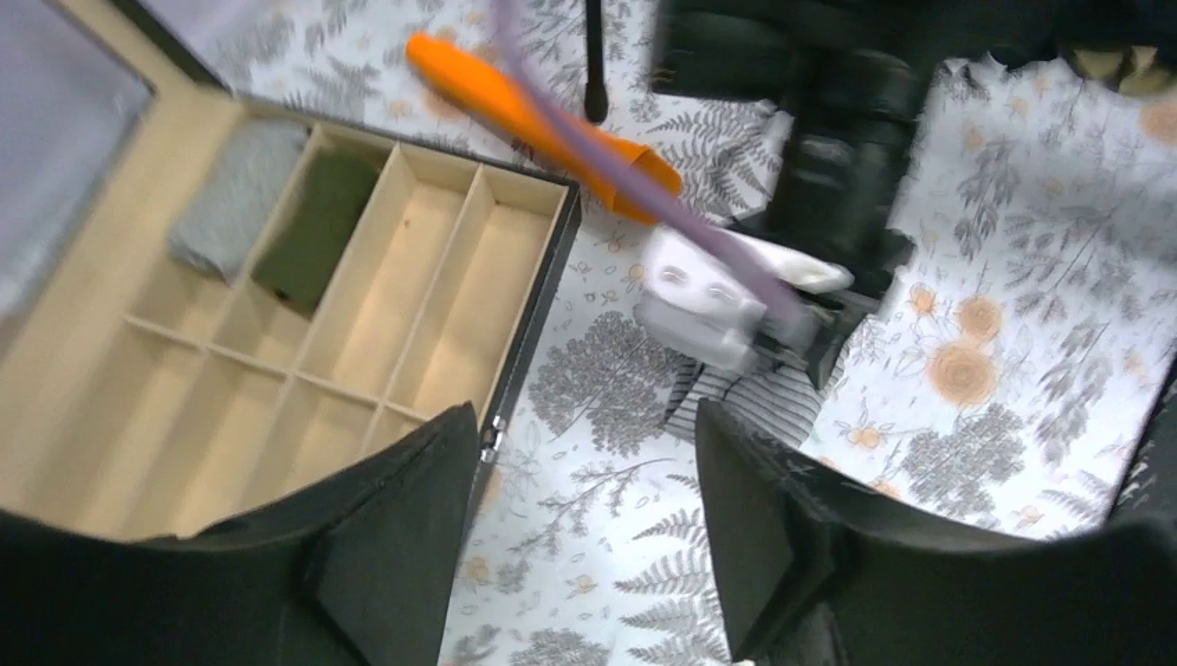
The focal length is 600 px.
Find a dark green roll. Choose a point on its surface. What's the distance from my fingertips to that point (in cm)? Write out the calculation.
Where the fingertips would meet: pixel (582, 414), depth ≈ 14.9 cm
Dark green roll: pixel (300, 260), depth ≈ 36.6 cm
Ahead = object depth - fingertip depth = 36.6 - 14.9 = 21.7 cm
Right of the fingertips ≈ -17.7 cm
Down from the fingertips ≈ -6.8 cm
Distance = sqrt(ahead^2 + right^2 + down^2) = sqrt(21.7^2 + (-17.7)^2 + (-6.8)^2) = 28.8 cm
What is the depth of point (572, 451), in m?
0.379
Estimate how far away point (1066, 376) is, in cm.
38.3
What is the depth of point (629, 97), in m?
0.452
